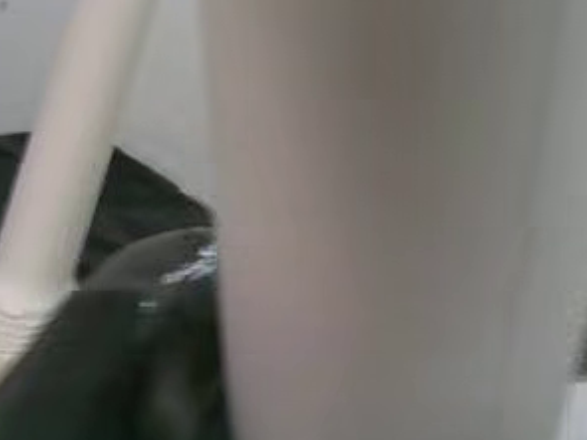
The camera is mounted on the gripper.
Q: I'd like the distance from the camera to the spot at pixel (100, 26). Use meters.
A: 0.340 meters
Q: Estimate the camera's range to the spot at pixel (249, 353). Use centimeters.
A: 6.8 centimeters
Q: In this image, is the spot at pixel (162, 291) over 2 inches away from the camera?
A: yes
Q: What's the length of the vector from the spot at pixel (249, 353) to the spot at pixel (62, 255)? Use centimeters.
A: 32.9 centimeters
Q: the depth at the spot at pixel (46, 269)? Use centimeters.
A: 37.8 centimeters
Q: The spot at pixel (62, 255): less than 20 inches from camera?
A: yes
